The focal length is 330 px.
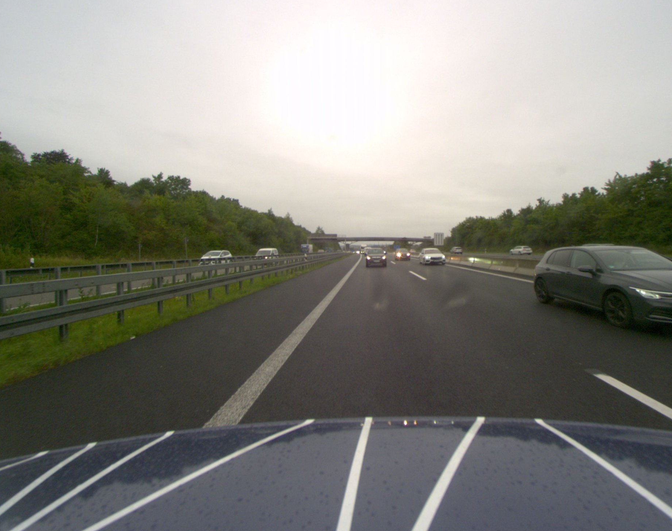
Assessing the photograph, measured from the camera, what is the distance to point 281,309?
966 cm

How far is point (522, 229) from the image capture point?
66249mm

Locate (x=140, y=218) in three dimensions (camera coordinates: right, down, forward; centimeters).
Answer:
(-3076, -768, 5665)

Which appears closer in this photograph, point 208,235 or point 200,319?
point 200,319

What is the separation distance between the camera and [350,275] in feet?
67.3

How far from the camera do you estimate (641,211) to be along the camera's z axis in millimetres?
38975

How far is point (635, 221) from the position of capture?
39754mm

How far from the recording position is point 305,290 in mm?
13960

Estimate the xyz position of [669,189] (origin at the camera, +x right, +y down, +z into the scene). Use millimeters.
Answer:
(42620, -9648, 37478)

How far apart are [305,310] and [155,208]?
61087mm

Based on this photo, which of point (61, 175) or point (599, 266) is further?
point (61, 175)

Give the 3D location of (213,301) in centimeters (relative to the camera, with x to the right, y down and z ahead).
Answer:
(-398, 118, 1164)

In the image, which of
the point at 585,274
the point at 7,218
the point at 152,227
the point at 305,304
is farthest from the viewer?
the point at 152,227

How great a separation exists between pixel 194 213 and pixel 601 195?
241 ft

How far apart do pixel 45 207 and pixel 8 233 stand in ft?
13.7

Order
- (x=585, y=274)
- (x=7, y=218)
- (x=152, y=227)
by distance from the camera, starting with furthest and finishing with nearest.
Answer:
(x=152, y=227), (x=7, y=218), (x=585, y=274)

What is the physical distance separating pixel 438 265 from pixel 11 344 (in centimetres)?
2662

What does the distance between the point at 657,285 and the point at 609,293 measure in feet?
2.77

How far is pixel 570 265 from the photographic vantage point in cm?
696

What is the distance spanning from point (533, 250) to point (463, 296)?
4453 centimetres

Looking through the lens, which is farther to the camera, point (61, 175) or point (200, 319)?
point (61, 175)

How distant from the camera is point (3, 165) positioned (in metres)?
46.4

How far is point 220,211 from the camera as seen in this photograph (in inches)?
2991
